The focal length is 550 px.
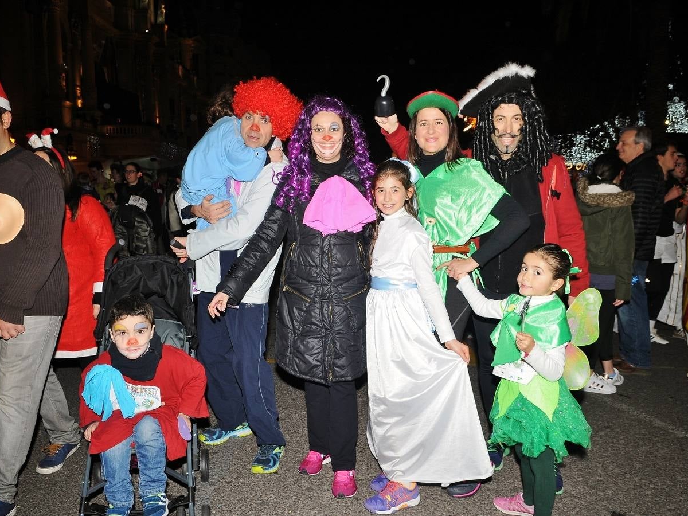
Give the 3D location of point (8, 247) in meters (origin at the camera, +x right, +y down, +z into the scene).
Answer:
(-1.88, -0.06, 3.06)

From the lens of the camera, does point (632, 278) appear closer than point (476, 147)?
No

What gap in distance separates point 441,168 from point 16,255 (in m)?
2.48

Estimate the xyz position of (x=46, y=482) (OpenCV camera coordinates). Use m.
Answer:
(-1.92, 1.45, 3.53)

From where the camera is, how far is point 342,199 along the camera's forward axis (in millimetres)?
3137

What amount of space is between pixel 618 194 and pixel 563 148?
21.1 m

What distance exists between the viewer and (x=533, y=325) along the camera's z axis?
9.30 ft

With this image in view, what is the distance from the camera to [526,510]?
3.15 m

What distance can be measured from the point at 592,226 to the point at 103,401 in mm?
4323

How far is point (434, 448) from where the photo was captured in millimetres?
3150

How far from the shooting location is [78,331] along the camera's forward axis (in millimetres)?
4118

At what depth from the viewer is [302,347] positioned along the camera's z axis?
3251 mm

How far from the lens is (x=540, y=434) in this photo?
280 centimetres

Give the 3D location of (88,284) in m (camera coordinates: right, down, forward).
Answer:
(-1.95, 0.20, 4.18)

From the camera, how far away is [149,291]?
3556 mm

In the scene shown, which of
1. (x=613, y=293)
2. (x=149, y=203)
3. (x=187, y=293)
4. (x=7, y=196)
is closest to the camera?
(x=7, y=196)

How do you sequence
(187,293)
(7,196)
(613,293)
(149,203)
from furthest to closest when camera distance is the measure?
(149,203) > (613,293) > (187,293) > (7,196)

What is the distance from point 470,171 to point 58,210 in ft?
7.83

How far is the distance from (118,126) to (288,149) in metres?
31.8

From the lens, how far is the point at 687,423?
4.37 metres

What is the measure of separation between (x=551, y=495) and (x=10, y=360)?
3.08 m

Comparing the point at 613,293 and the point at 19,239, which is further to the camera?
the point at 613,293

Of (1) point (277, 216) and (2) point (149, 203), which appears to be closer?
(1) point (277, 216)
